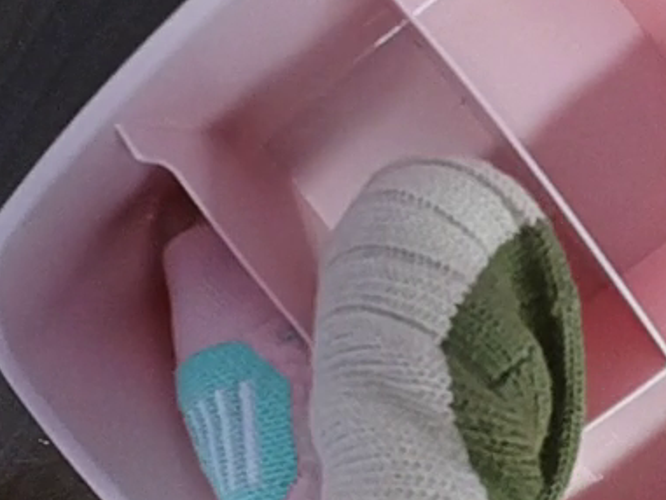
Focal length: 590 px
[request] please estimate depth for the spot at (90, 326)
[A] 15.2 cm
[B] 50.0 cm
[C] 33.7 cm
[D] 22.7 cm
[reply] A
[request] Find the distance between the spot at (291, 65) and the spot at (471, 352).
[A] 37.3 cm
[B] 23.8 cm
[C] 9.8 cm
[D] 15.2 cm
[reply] C
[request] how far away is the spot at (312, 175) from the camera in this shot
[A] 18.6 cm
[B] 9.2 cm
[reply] A
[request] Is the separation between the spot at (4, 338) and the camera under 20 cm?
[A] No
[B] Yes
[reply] B
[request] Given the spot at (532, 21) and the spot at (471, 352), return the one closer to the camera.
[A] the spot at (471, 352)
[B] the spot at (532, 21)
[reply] A
